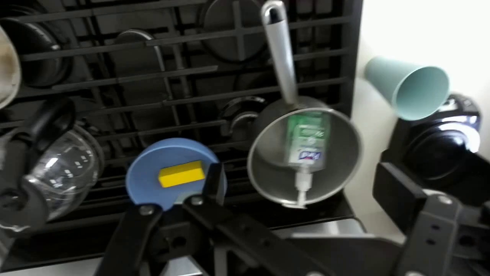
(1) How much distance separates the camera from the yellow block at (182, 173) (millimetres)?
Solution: 529 mm or so.
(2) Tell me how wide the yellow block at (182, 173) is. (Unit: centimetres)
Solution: Roughly 3.8 cm.
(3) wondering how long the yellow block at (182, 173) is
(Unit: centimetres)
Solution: Estimated 8.5 cm.
